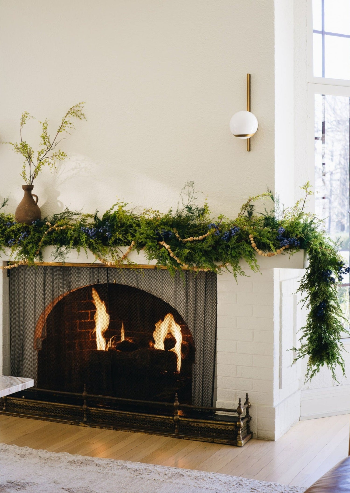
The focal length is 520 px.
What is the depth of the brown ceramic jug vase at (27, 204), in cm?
397.7
